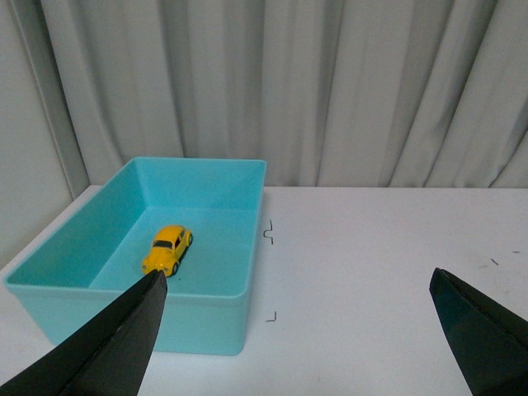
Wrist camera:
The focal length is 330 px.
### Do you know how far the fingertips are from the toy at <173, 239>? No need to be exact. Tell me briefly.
About 380 mm from the toy at <173, 239>.

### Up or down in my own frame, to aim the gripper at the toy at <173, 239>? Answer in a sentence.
It's down.

